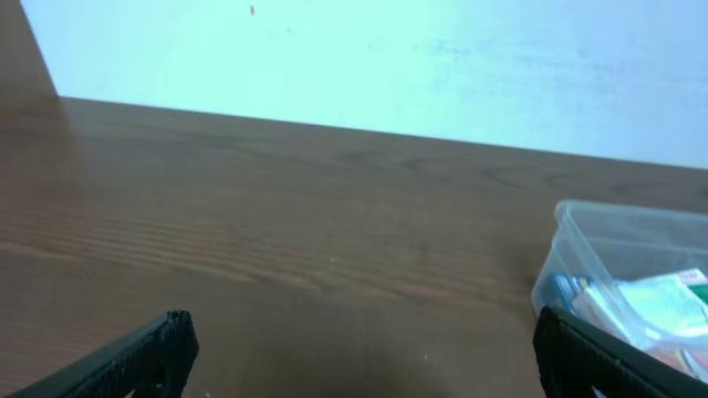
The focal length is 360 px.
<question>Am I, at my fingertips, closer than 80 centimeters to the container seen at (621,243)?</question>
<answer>yes</answer>
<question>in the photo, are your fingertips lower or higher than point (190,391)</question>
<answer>higher</answer>
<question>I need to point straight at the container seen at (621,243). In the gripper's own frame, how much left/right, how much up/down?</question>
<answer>right 24.0 centimeters, down 10.6 centimeters</answer>
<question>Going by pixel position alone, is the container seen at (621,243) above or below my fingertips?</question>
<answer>above</answer>
